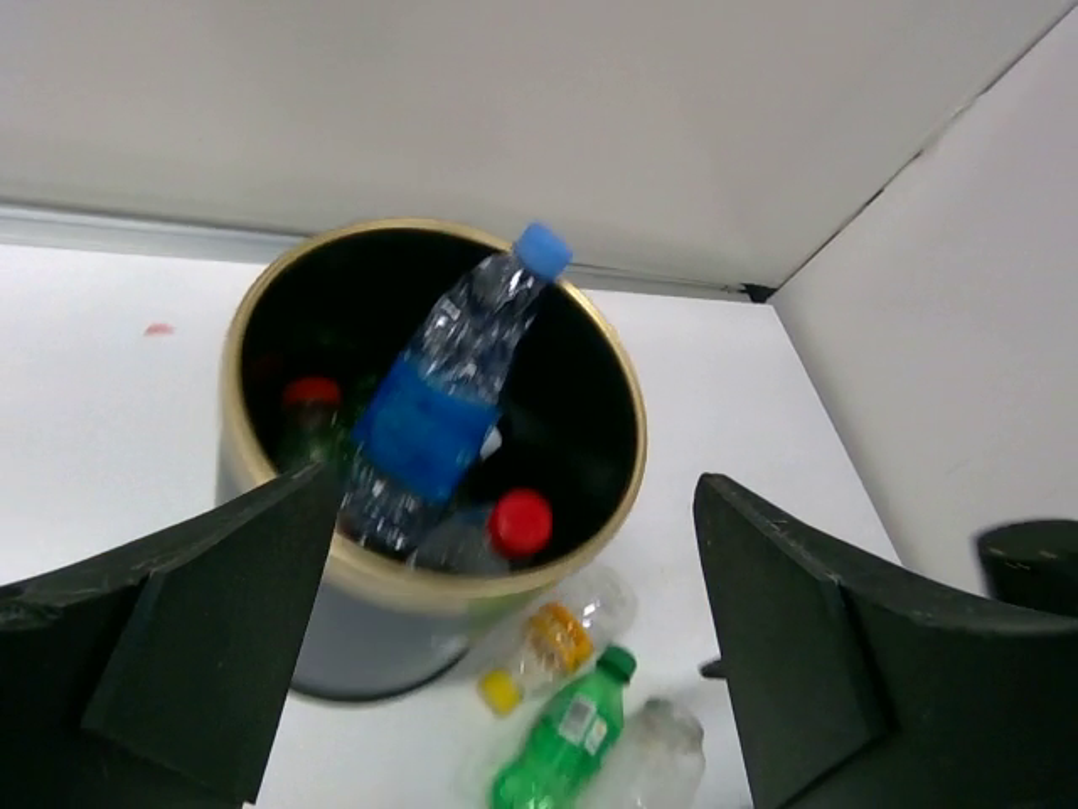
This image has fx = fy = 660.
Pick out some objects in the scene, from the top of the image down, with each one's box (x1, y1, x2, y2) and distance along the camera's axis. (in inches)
- black bucket: [219, 219, 645, 699], 15.9 in
- clear plastic bottle: [342, 224, 571, 558], 15.3 in
- clear plastic bottle: [275, 376, 347, 470], 17.1 in
- clear plastic bottle: [408, 489, 552, 576], 13.7 in
- clear plastic bottle: [478, 566, 637, 715], 22.5 in
- green plastic bottle: [490, 646, 637, 809], 18.6 in
- clear plastic bottle: [576, 699, 706, 809], 19.8 in

